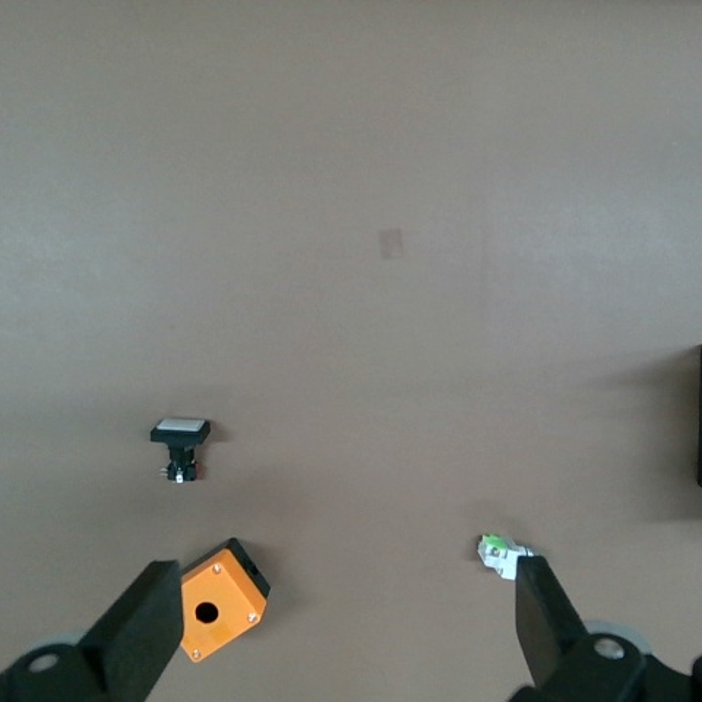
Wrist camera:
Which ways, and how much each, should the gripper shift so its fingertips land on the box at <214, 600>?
0.154 metres to the left, 0.199 metres down and 0.352 metres forward

